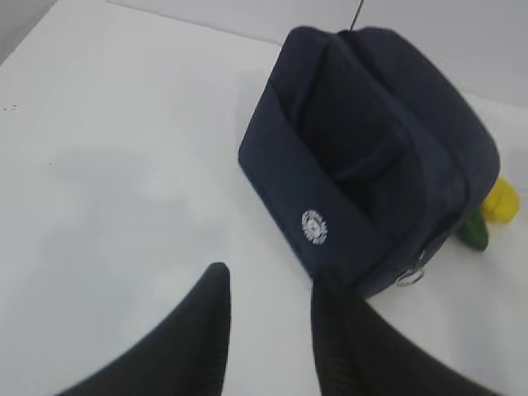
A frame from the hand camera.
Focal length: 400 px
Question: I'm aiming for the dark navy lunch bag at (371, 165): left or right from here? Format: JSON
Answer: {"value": "right"}

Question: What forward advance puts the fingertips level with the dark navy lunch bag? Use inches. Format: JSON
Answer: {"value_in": 7.7}

